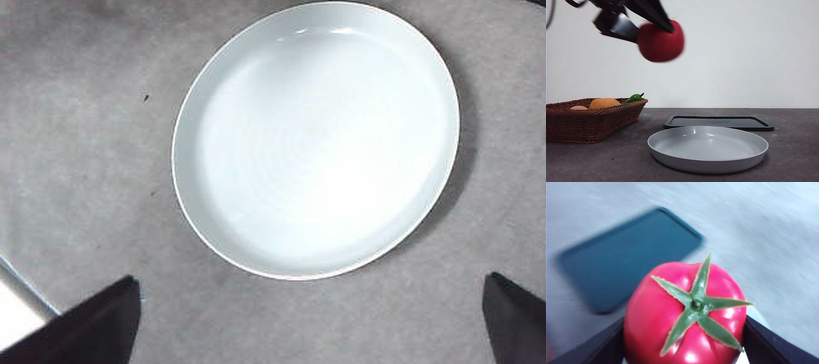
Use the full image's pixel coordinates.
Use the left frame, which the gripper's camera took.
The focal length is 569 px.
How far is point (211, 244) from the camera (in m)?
0.349
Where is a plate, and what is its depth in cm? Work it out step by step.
Position in the image: (314, 140)
Edge pixels: (172, 140), (459, 140)
Span in pixels = 459 - 172 = 287 px
True span ≈ 18.6 cm
Distance = focal length * true span / span in pixels = 569 * 18.6 / 287 = 36.9 cm
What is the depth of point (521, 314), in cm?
10.2
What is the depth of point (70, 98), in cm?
44.8
